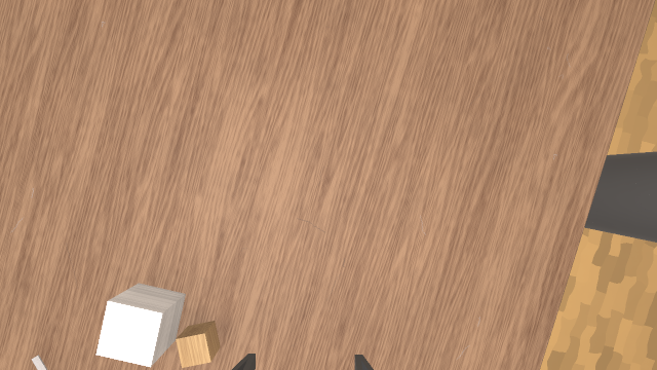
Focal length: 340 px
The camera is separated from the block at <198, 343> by 269 millimeters.
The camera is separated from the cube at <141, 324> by 251 millimeters.
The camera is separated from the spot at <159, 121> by 287 millimeters.
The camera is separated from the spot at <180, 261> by 291 millimeters.
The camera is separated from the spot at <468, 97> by 287 millimeters.
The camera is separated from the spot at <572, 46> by 286 millimeters.
